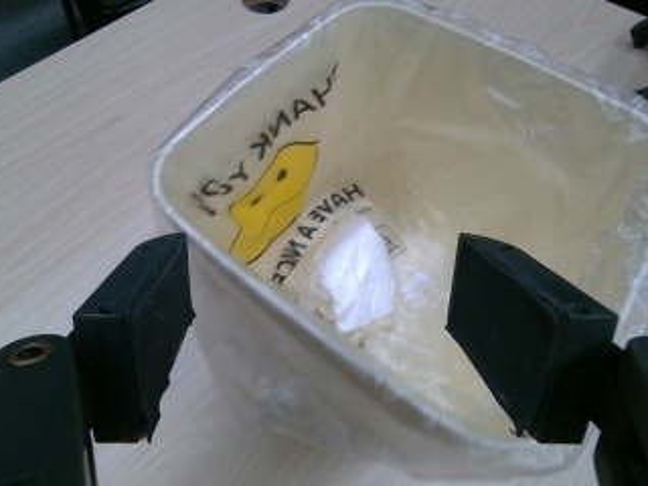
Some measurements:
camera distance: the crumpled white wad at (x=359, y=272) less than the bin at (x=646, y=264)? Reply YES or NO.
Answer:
NO
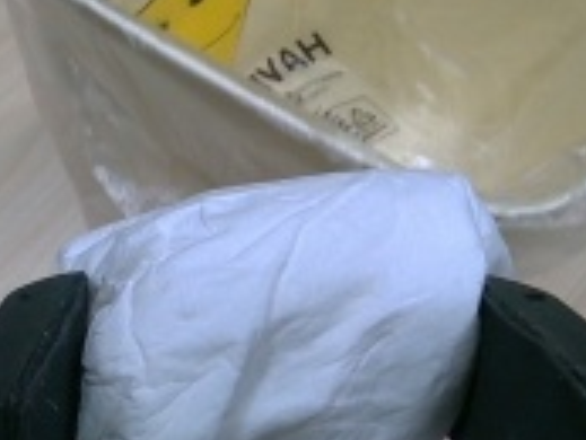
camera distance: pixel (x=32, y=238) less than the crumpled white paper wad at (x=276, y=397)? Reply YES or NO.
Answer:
NO
